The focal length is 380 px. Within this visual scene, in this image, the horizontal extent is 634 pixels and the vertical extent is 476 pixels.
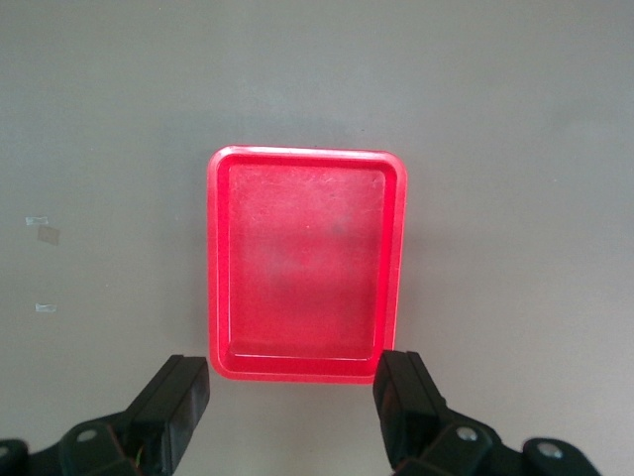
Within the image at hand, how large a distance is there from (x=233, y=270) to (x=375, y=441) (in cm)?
35.5

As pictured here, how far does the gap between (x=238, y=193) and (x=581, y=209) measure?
1.599ft

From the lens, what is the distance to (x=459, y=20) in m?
0.496

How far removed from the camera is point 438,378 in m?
0.588

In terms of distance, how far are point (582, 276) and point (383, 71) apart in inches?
16.24

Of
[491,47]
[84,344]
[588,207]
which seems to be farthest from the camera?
[84,344]

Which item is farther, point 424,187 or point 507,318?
point 507,318

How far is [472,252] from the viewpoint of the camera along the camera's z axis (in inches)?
21.73

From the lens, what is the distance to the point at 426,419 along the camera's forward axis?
0.531 feet

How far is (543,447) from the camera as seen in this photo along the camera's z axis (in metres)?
0.130

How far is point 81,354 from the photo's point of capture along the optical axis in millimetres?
580

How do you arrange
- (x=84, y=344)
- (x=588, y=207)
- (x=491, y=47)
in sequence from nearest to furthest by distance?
(x=491, y=47) → (x=588, y=207) → (x=84, y=344)

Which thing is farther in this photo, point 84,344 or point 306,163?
point 84,344

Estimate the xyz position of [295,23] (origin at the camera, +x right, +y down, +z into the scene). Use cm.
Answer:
(-3.1, -28.2, 49.7)

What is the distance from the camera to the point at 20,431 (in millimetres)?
604

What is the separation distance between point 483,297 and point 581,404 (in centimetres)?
24.3

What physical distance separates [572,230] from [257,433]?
1.853 feet

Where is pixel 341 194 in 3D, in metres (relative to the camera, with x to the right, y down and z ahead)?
(0.030, -0.062, 0.536)

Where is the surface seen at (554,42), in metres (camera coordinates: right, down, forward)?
(0.310, -0.260, 0.501)

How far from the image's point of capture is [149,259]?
0.554 metres

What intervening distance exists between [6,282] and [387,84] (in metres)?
0.617

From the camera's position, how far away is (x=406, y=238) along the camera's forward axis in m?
0.548
